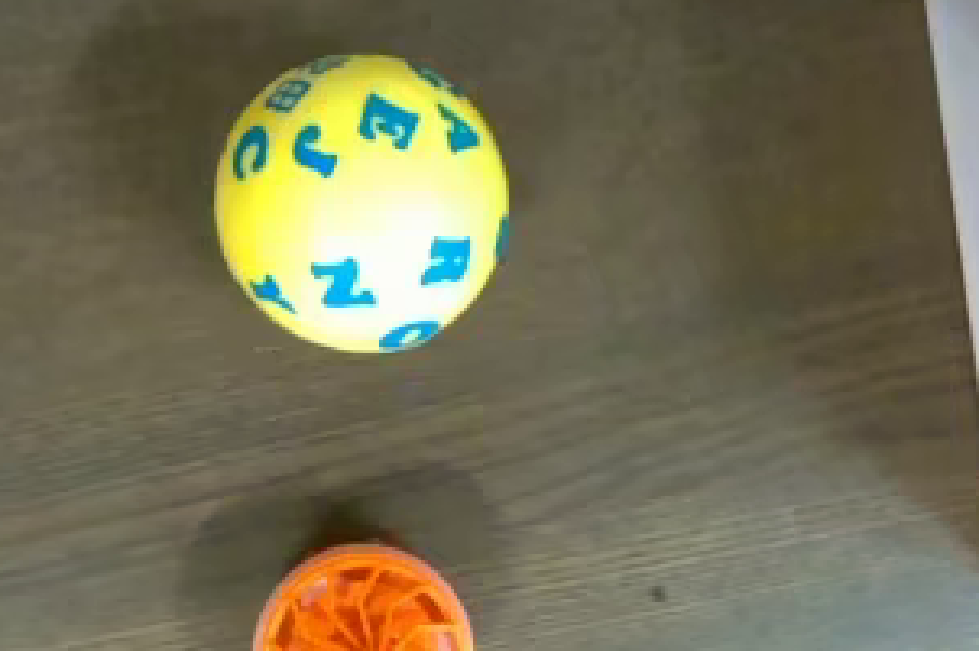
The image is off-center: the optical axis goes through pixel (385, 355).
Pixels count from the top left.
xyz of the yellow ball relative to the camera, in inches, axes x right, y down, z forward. (-0.2, -1.3, 8.3)
